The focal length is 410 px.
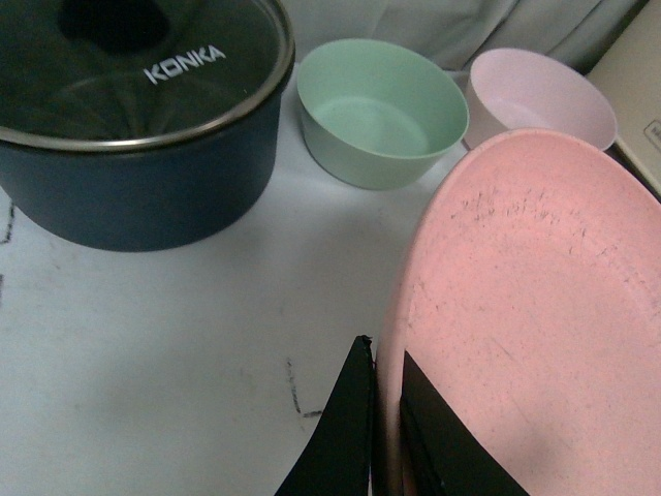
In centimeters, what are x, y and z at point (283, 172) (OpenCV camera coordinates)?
(-3.2, -5.7, 28.6)

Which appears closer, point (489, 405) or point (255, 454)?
point (489, 405)

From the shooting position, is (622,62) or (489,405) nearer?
(489,405)

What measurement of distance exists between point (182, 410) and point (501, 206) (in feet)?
0.547

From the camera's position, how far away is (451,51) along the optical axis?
35.3 centimetres

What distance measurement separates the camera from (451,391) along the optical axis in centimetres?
12.3

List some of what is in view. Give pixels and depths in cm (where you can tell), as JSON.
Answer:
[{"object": "green bowl", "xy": [380, 111], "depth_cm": 33.0}, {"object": "pink plate", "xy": [536, 300], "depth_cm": 15.5}, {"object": "glass lid", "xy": [133, 124]}]

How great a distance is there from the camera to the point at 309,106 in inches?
11.96

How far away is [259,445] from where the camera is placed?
19.0cm

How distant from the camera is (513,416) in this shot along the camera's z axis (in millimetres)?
131

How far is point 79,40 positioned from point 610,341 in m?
0.256

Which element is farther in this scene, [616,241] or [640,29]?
[640,29]

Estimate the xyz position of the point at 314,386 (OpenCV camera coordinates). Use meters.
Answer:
(-0.008, 0.068, 0.209)

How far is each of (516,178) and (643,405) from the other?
10.1cm

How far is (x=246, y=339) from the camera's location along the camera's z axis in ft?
0.711

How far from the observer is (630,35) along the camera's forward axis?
34.1 cm

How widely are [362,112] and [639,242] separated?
0.699 ft

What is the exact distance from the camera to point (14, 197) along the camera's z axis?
0.671ft
